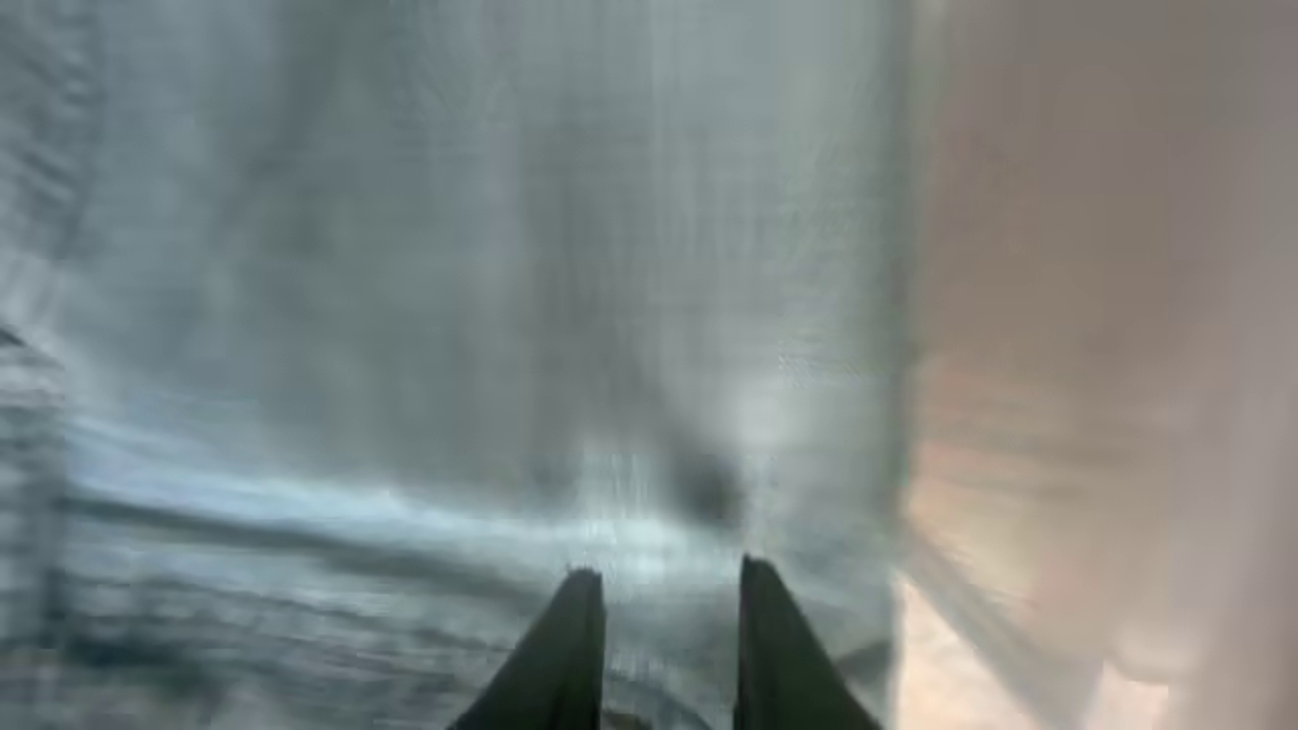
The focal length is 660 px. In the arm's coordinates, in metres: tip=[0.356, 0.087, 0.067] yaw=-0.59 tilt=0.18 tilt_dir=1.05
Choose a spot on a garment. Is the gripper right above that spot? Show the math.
Garment: at (453, 260)
Spot straight below the gripper: (647, 432)
Gap right in the image ≈ -0.046 m
Gap up in the image ≈ 0.042 m
Image right, in the arm's axes = (cos(yaw), sin(yaw)) = (cos(-0.59), sin(-0.59)) = (0.831, -0.556)
Image up, in the arm's axes = (-sin(yaw), cos(yaw)) = (0.556, 0.831)
Move = gap right × image right + gap up × image up = -0.046 × (0.831, -0.556) + 0.042 × (0.556, 0.831) = (-0.015, 0.060) m
Goal = tip + move = (0.356, 0.087) + (-0.015, 0.060) = (0.341, 0.147) m
Length of the move = √((-0.015)² + 0.060²) = 0.062 m
Lined up (within 0.02 m)? 0.062 ≥ 0.02, so no
